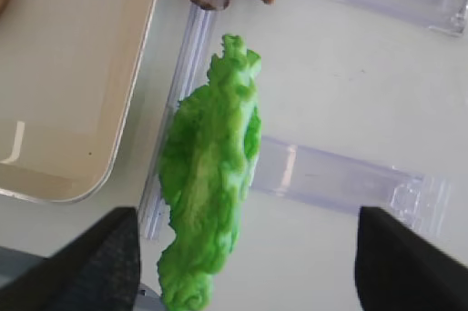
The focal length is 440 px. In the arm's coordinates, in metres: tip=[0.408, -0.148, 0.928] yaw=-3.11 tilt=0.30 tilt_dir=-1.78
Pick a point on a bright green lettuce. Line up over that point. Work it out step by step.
Bright green lettuce: at (198, 177)
Where the gripper would land: (242, 216)
Error right in the image ≈ -0.016 m
Error up in the image ≈ 0.003 m
Image right, in the arm's axes = (cos(yaw), sin(yaw)) = (cos(-3.11), sin(-3.11)) = (-1.000, -0.032)
Image up, in the arm's axes = (-sin(yaw), cos(yaw)) = (0.032, -1.000)
Move = error right * image right + error up * image up = -0.016 * (-1.000, -0.032) + 0.003 * (0.032, -1.000) = (0.016, -0.002) m
Target = tip + move = (0.408, -0.148) + (0.016, -0.002) = (0.424, -0.150) m
Distance to move = sqrt(0.016^2 + (-0.002)^2) = 0.016 m
Lined up before moving (within 0.02 m)? 0.016 < 0.02, so yes
